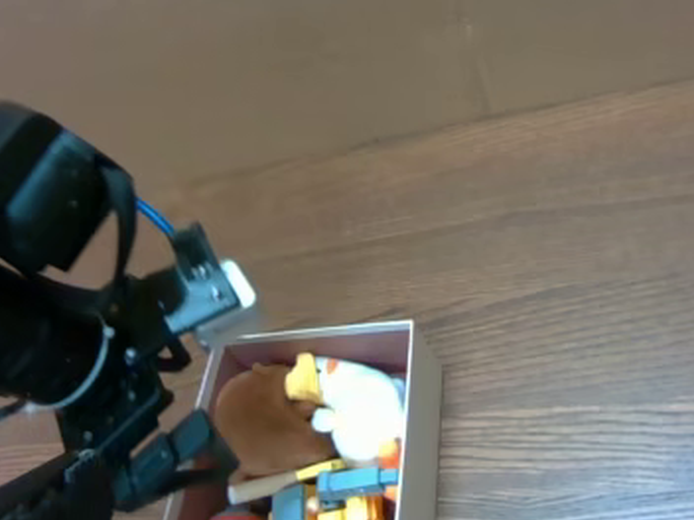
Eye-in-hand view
**Could you work out the distance between the surface at (391, 454) and the surface at (616, 487)? [centimeters] Round it. Write numbers in words.**
seventeen centimetres

**am i right that the surface at (616, 487) is further from camera than the surface at (176, 471)
True or false?**
true

**Camera-to-surface at (665, 46) range? [centimeters] Round it. Write numbers in words.**
sixty-five centimetres

**Less than 30 centimetres from the camera: is that where the surface at (657, 18) is? True or false?**
false

**Which sits closer to the camera, the surface at (312, 227) or the surface at (391, 454), in this frame?**
the surface at (391, 454)

**At what distance from the camera does the surface at (265, 69) appear? [centimeters] Round it. Write numbers in words.**
seventy-four centimetres

**How far would I have to move to get from the surface at (657, 18) to the surface at (176, 471) in a straight line? [centimeters] Round it. Write numbers in words.**
sixty-one centimetres

